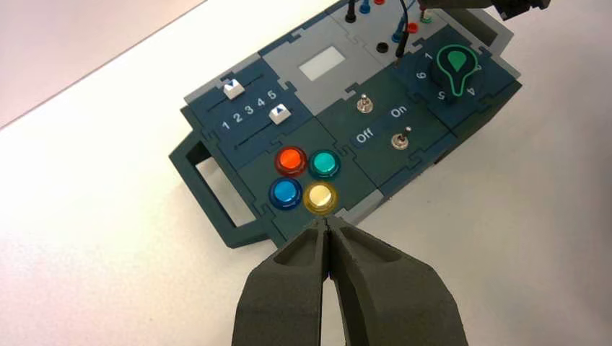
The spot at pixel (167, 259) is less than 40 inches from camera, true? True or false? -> true
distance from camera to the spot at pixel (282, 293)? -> approx. 2.9 inches
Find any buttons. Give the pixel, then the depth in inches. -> (320, 196), 11.4 inches
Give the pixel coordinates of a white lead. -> no white lead in this image
